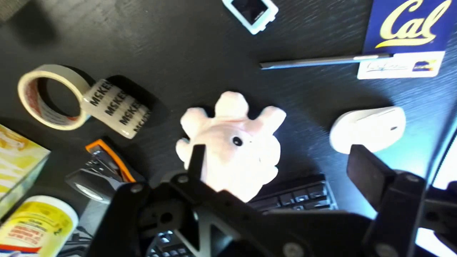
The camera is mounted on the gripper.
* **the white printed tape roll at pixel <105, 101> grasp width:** 0.050 metres
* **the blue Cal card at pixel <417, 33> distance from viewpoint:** 0.300 metres
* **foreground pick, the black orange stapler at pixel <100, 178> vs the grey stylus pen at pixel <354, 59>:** the grey stylus pen
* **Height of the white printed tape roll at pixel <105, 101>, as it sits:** 0.040 metres
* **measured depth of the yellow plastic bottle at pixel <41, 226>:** 0.476 metres
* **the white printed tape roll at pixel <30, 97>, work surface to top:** 0.032 metres
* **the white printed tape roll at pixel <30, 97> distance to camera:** 0.364 metres
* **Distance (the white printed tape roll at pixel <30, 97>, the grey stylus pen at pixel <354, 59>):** 0.432 metres
